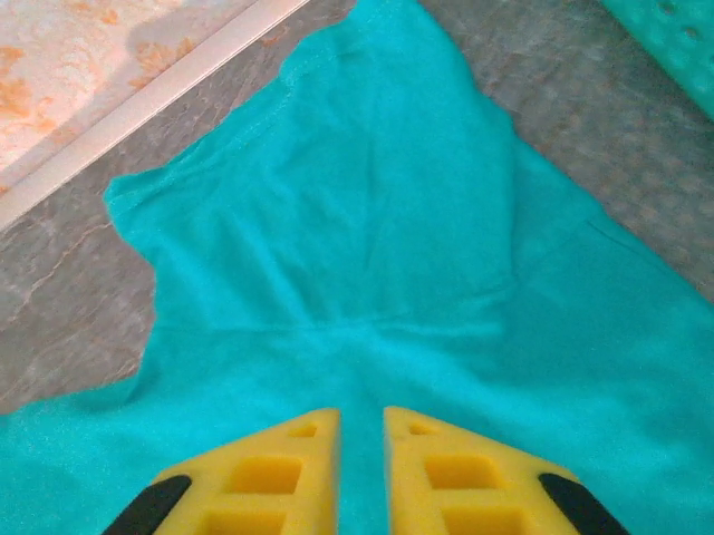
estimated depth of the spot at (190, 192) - 19.4 centimetres
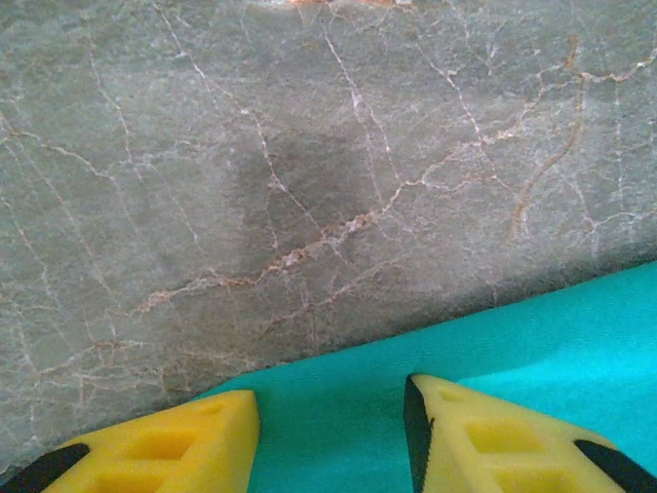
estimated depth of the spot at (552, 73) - 8.9 centimetres
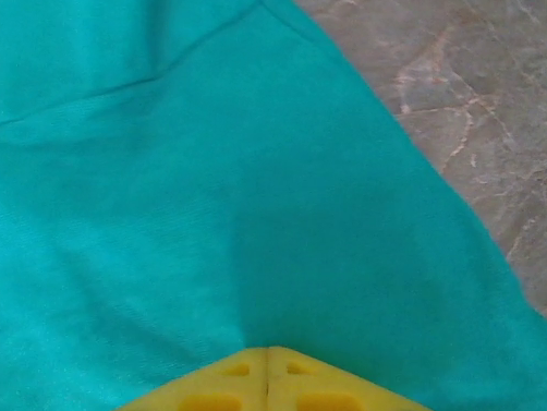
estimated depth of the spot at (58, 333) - 10.8 centimetres
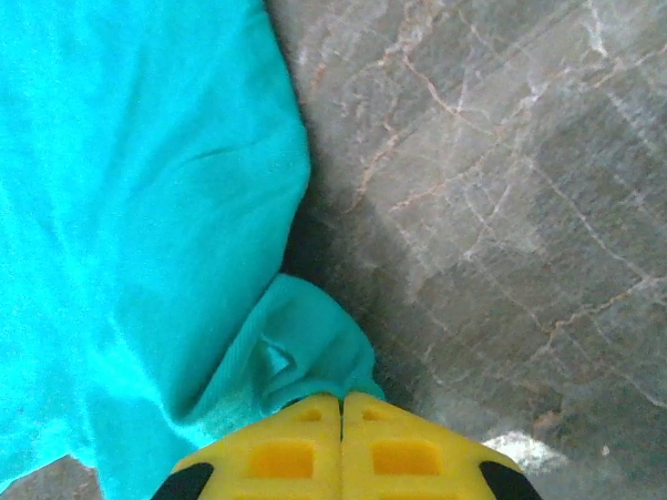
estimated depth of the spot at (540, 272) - 8.6 centimetres
